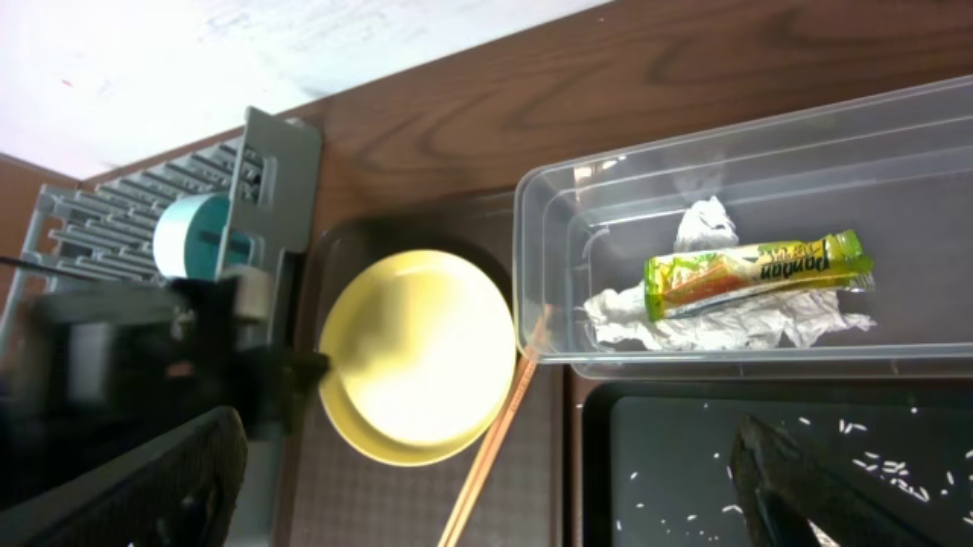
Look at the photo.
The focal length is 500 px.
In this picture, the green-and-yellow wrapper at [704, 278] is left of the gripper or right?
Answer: Right.
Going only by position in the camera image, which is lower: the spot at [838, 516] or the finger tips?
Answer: The spot at [838, 516].
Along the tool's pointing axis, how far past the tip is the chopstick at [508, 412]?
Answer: 25.0 centimeters.
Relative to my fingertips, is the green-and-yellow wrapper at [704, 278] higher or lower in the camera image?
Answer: Higher.
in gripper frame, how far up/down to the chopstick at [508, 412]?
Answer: Down 20.4 centimeters.
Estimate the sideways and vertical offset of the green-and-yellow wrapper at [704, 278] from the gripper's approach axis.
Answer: Right 14.8 centimeters / down 7.0 centimeters.
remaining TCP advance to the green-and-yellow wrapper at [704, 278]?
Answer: 22.8 centimeters.
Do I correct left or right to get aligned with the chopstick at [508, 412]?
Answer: Right.
